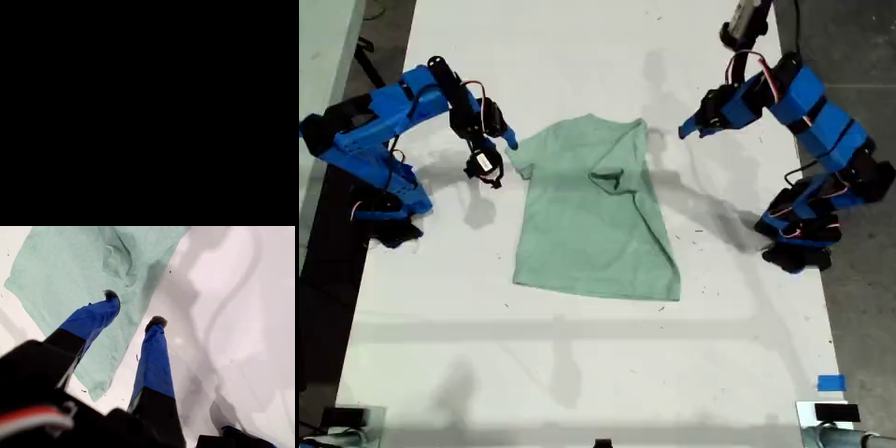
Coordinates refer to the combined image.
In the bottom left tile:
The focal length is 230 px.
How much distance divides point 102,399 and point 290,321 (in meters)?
0.294

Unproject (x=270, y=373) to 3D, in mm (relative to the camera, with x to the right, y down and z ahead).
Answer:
(145, 42, 267)

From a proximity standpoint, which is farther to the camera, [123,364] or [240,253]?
[123,364]

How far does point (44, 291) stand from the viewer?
37.1cm

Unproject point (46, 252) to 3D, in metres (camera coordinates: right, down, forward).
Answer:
(-0.150, -0.127, 0.344)

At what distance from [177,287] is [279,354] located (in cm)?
14.0

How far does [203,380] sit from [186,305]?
103 millimetres

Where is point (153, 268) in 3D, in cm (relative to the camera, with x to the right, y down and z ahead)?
(0.9, -8.7, 28.6)

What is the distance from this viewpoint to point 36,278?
37.0cm

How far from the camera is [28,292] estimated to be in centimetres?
38.5

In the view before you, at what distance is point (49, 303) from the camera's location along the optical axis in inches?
14.72

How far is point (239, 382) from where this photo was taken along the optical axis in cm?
28.3

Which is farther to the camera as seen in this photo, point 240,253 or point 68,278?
point 68,278

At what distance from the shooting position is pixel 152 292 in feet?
0.972

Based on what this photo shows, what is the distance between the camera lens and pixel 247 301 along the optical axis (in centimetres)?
25.6

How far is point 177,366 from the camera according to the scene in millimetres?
312

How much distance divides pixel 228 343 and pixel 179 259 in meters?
0.118

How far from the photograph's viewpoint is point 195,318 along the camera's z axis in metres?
0.284

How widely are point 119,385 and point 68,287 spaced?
17.1cm

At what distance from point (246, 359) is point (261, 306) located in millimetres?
63
